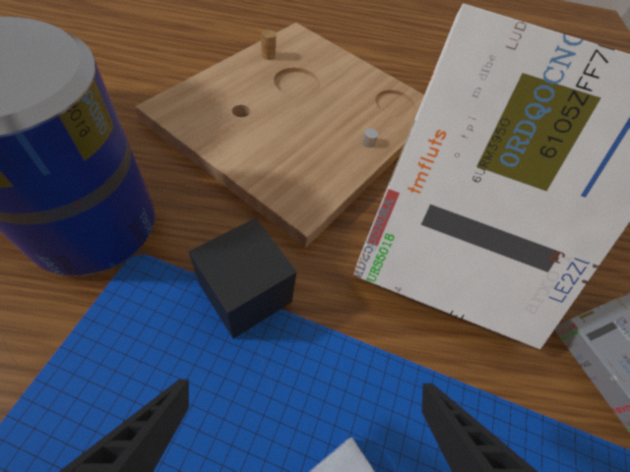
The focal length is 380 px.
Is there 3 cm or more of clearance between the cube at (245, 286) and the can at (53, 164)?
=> Yes
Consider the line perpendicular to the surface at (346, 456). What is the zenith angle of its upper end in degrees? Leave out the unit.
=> 0
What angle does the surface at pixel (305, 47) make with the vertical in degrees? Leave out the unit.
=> 90
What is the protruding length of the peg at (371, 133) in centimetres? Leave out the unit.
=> 1
